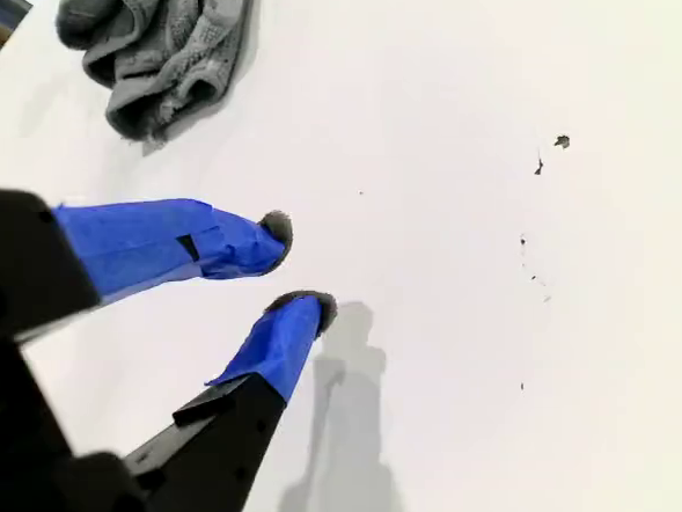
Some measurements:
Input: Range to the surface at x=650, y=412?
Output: 108 millimeters
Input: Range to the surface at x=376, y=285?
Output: 166 millimeters
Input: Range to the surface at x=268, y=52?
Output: 262 millimeters
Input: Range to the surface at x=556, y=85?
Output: 148 millimeters
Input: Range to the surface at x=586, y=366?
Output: 118 millimeters
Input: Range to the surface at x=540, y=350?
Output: 126 millimeters
